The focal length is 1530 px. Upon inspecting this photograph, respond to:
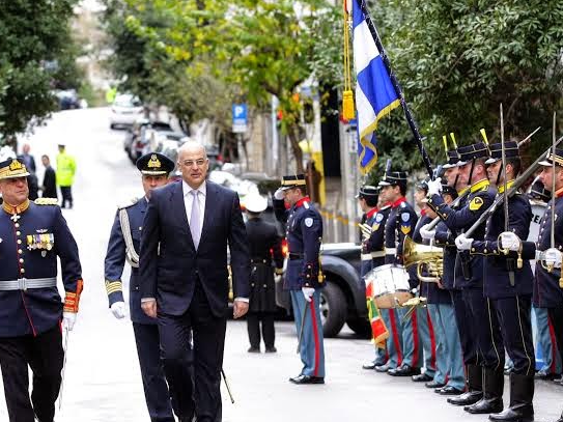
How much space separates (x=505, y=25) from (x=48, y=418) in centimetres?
760

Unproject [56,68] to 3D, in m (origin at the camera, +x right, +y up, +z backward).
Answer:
(-5.13, 3.24, -35.10)

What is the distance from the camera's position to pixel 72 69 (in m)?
36.4

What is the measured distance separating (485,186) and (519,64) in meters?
4.24

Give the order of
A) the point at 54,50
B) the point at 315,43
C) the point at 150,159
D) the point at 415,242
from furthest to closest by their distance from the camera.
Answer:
the point at 54,50 → the point at 315,43 → the point at 415,242 → the point at 150,159

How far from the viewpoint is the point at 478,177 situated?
13158mm

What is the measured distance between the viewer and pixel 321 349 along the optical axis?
15.7 metres

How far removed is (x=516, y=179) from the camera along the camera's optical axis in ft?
41.5

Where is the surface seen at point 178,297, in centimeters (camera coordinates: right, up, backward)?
(-73, -61, -1087)

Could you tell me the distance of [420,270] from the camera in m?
15.3

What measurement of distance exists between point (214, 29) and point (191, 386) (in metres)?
25.3

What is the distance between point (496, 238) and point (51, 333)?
12.6 ft

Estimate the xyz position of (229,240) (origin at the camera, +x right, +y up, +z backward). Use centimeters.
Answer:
(-37, -21, -1108)

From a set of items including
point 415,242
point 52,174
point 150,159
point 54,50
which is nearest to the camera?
point 150,159

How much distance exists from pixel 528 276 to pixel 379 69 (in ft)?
12.8

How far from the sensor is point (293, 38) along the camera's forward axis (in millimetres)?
34759

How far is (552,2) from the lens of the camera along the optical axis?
655 inches

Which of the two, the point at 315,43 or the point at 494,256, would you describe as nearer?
the point at 494,256

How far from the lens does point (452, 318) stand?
14.8 meters

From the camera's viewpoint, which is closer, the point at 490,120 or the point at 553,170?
the point at 553,170

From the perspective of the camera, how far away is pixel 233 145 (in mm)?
58218

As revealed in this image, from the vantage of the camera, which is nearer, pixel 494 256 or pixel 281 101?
pixel 494 256

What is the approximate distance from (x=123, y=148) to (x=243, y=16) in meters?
38.0
